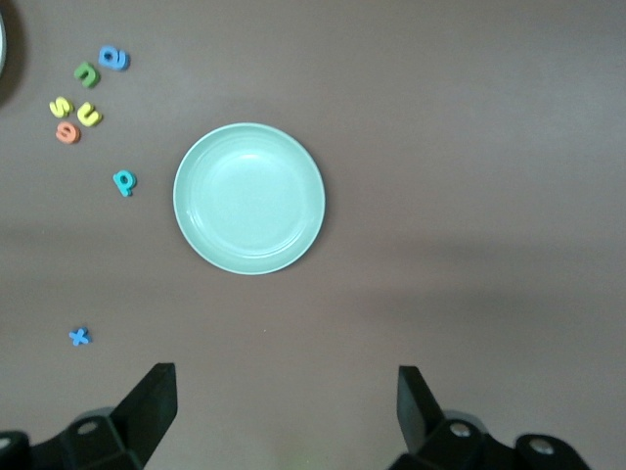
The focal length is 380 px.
* **left or right from the fingertips to the blue plate located at <248, 186>:** left
* **fingers to the blue plate located at <248, 186> forward along the gripper's axis (centimeters):** 35.7
* **Image vertical correction to aim the jaws at the blue plate located at <248, 186>:** up
